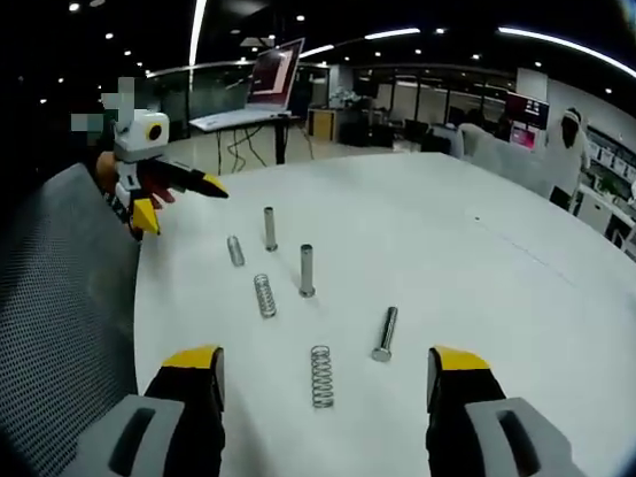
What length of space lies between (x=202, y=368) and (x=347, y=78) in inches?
232.89

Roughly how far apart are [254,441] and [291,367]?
0.234 feet

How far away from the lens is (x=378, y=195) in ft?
1.648

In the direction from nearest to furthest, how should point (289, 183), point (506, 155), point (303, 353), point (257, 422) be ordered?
1. point (257, 422)
2. point (303, 353)
3. point (289, 183)
4. point (506, 155)

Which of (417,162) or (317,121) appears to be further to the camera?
(317,121)

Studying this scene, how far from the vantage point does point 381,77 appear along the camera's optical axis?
436.2cm

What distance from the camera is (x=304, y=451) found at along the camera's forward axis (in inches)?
4.57

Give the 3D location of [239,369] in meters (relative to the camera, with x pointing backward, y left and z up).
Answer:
(-0.172, 0.065, -0.107)

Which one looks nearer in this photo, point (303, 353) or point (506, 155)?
point (303, 353)

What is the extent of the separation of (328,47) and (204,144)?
11.338ft

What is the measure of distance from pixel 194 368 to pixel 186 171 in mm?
299

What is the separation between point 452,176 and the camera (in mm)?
704

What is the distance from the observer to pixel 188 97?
12.519ft

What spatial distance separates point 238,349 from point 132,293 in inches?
7.43

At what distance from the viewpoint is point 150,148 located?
0.241m

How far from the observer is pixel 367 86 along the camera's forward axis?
4592mm

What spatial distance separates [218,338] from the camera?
19.7 centimetres

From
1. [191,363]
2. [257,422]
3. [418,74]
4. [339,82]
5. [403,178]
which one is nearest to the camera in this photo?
[191,363]

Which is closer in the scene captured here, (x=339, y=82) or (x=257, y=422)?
(x=257, y=422)

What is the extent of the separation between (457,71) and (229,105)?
15.001 feet

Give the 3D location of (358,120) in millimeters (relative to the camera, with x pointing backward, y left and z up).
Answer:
(-4397, -810, 2360)

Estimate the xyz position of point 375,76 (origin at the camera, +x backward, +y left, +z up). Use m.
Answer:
(-4.408, -1.280, 3.591)

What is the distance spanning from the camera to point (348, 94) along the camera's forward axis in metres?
4.391
